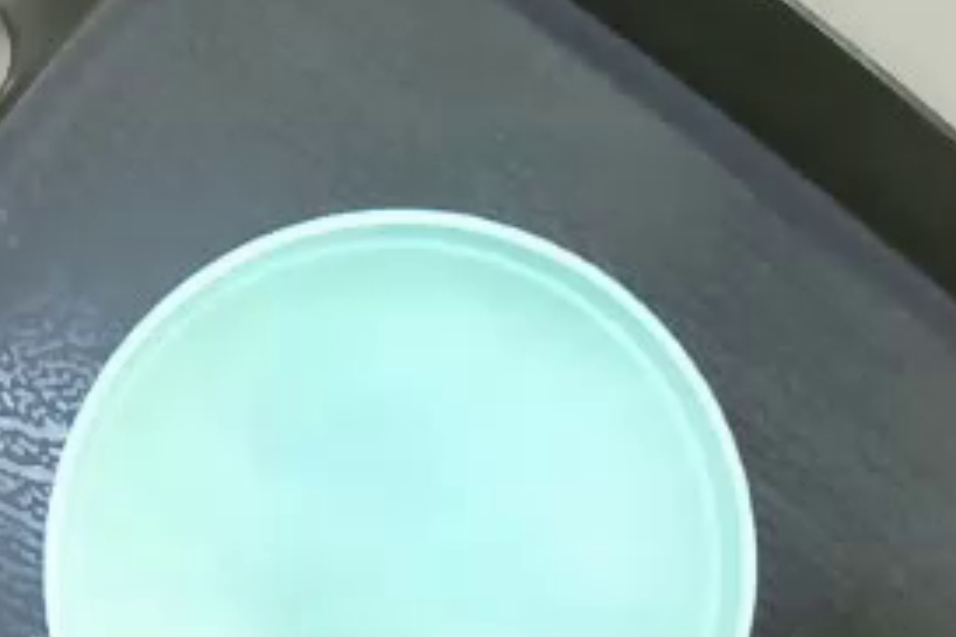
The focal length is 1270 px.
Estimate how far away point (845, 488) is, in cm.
25.9
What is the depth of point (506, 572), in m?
0.203
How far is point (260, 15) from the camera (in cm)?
25.9
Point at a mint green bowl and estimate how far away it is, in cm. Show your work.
Position in the image: (404, 547)
Edge pixels: (47, 567), (754, 567)
Apparent size = 754 - 47 = 707 px
True size ~ 11.1 cm
Distance = focal length * true size / apparent size = 1270 * 11.1 / 707 = 19.9 cm
